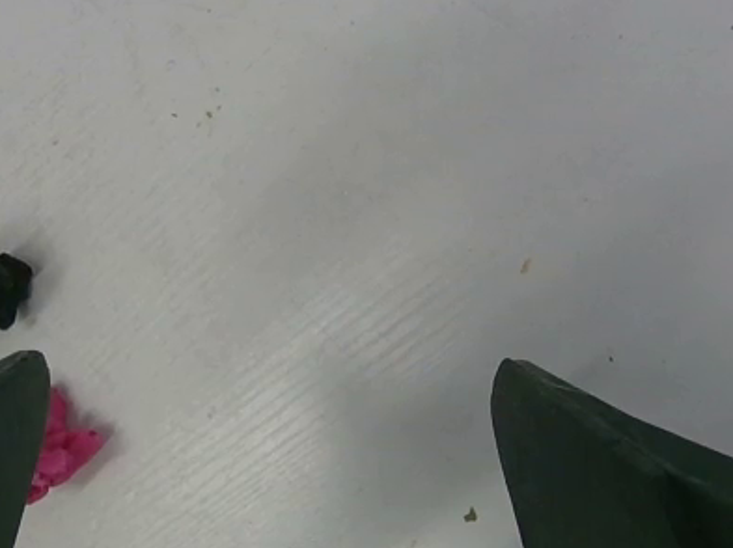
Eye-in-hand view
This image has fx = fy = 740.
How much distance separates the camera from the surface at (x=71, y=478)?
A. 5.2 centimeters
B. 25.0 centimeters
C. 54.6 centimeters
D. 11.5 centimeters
B
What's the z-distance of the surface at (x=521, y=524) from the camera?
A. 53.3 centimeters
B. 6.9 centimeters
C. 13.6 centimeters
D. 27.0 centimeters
C
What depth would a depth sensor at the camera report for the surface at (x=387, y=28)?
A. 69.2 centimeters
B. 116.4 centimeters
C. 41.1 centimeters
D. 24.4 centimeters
D
